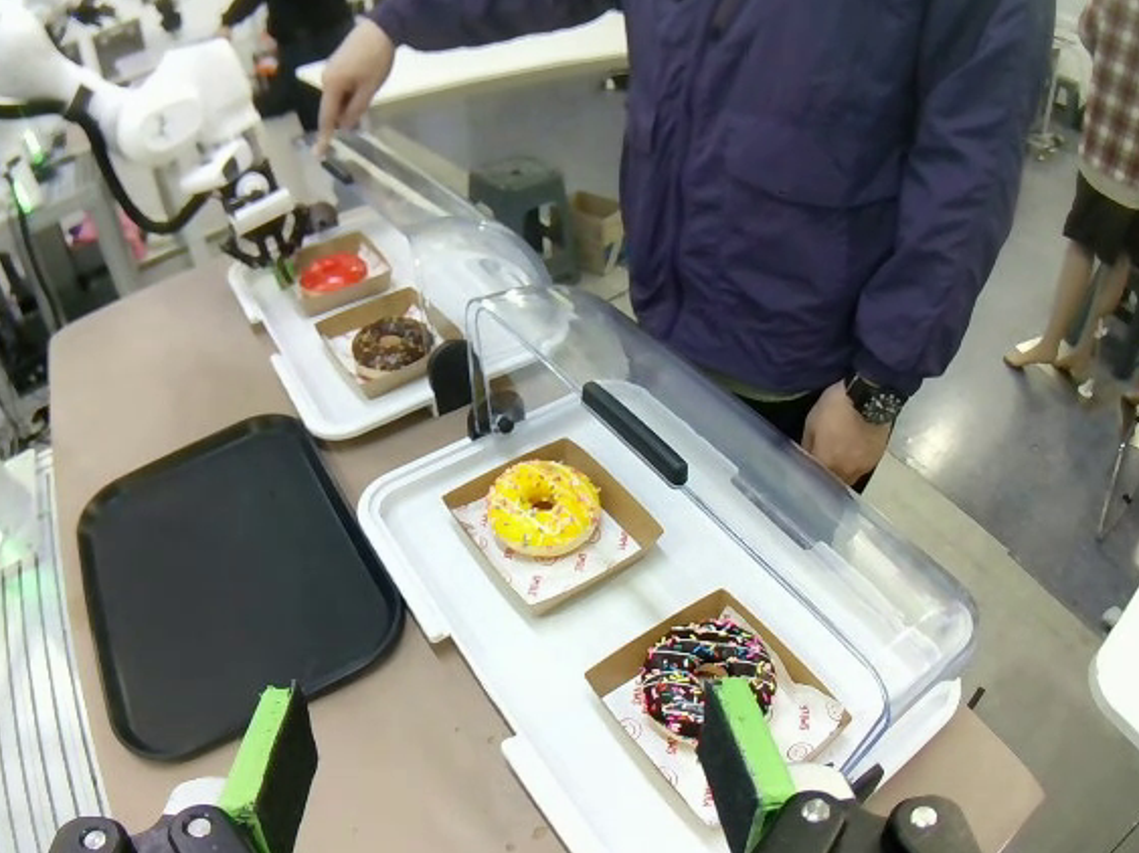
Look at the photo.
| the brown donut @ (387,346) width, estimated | 8.7 cm. |
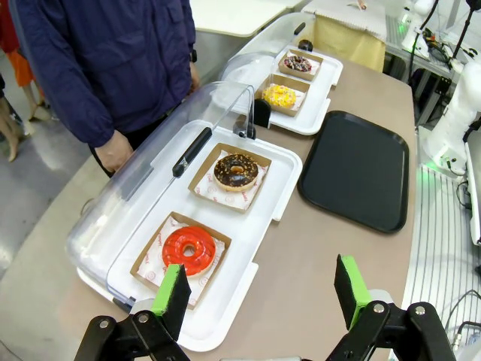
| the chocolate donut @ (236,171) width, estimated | 9.2 cm. |
